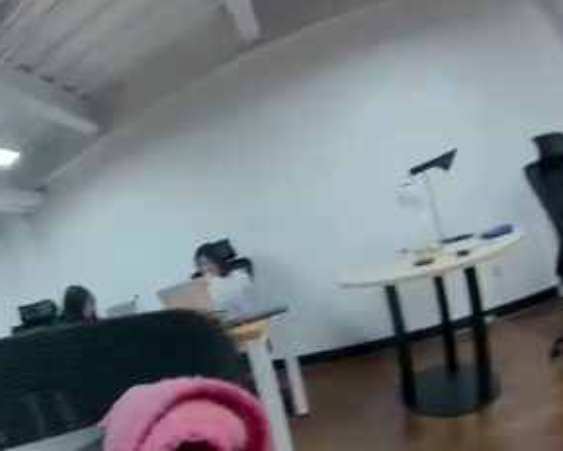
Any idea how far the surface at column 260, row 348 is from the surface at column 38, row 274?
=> 124.6 in
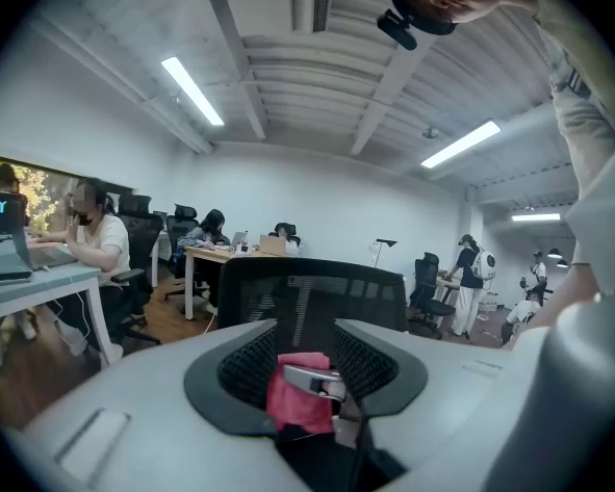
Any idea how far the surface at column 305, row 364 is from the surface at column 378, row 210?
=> 112.1 in
